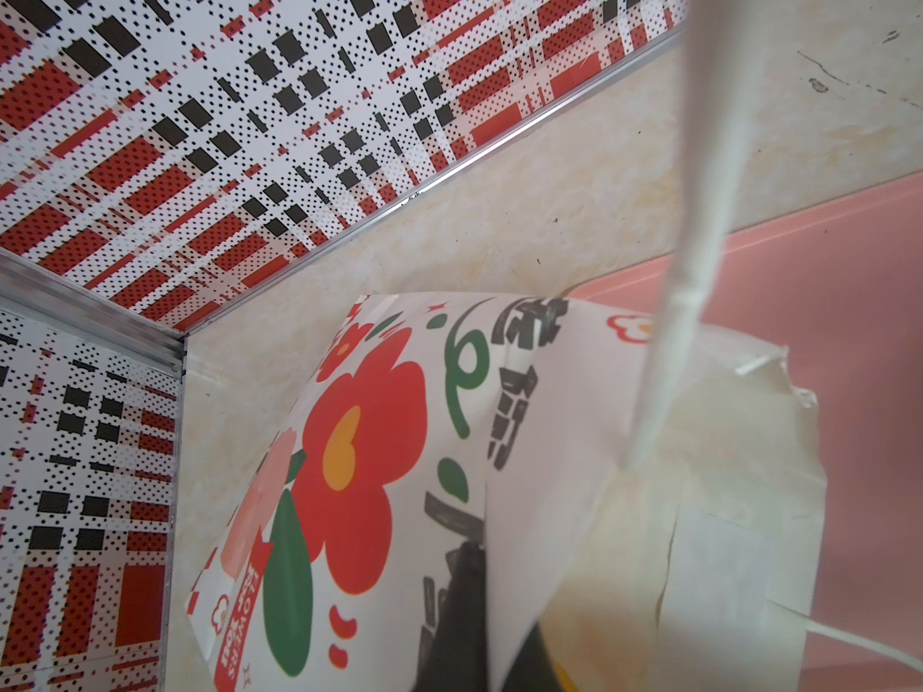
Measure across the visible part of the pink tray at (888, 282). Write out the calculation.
Physical size ≈ 28.7 cm
Edges: (868, 189), (868, 636)
Apparent size = 636 − 189 = 447 px
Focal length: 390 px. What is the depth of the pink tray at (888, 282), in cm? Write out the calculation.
Distance from the camera = focal length × physical size / apparent size = 390 × 28.7 / 447 = 25.0 cm
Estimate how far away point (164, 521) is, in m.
0.445
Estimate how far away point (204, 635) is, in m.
0.157
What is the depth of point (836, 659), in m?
0.205
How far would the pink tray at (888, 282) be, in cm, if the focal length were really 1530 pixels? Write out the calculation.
Distance from the camera = focal length × physical size / apparent size = 1530 × 28.7 / 447 = 98.2 cm
